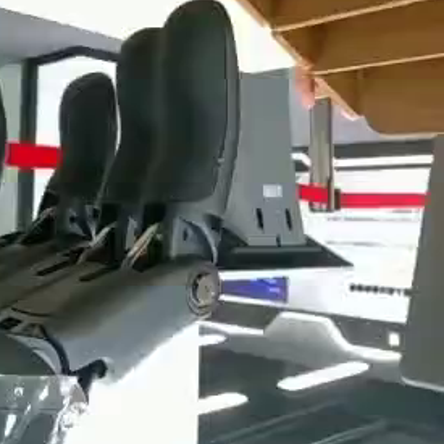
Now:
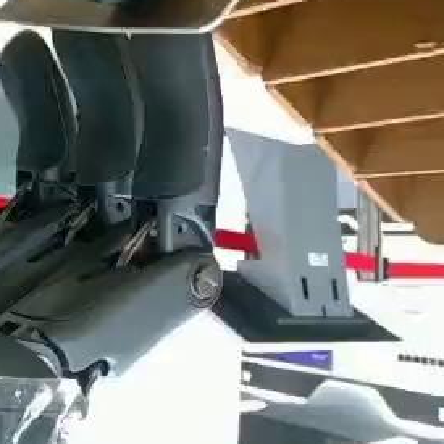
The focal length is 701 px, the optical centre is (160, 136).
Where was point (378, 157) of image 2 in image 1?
[332, 53]
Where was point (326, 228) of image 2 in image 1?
[281, 163]
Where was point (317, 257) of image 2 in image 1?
[271, 188]
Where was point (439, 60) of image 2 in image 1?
out of view
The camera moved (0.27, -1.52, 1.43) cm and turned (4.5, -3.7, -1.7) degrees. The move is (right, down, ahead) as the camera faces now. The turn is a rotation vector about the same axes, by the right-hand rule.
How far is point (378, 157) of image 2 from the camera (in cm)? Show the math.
Same point in image 1: (332, 53)
Lens distortion: small
Corrected for the turn = (332, 53) rotated by (-4.5, 3.7, 1.7) degrees = (381, 113)
Disparity in y = 113 − 157 = -44 px
Pixels from centre = 113 − 136 = -23 px
Depth = (focal length × move down − pixels from centre × move ahead) / disparity = (701 × (-1.52) − (-23) × 1.43) / (-44) = (-1065.52 − (-32.89)) / (-44) = -1032.63 / (-44) = 23.5 cm
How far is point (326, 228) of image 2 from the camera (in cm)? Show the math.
Same point in image 1: (281, 163)
Lens distortion: small
Corrected for the turn = (281, 163) rotated by (-4.5, 3.7, 1.7) degrees = (327, 224)
Disparity in y = 224 − 228 = -4 px, too small to triangulate
Depth by eye ≈ 160.3 cm
